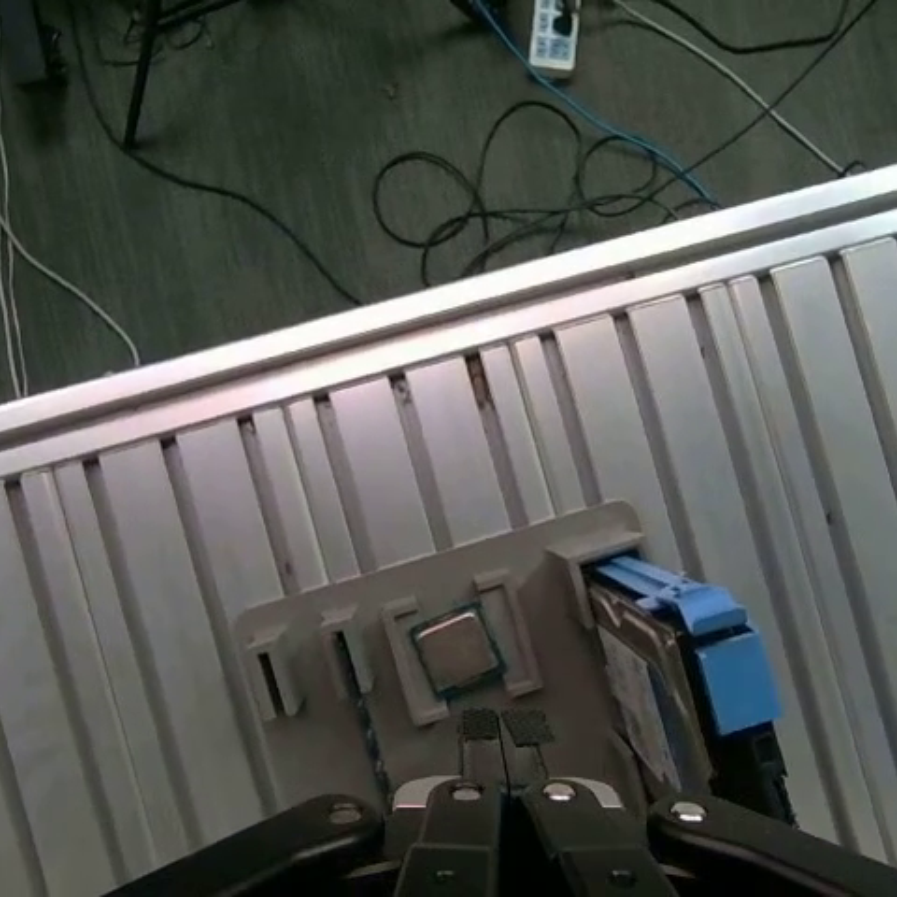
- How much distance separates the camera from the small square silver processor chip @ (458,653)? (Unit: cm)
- 35.5 cm.
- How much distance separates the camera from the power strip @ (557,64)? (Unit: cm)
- 123.1 cm.
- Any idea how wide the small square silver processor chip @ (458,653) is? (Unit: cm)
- 3.4 cm.
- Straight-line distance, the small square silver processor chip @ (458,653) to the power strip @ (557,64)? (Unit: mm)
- 1167 mm.
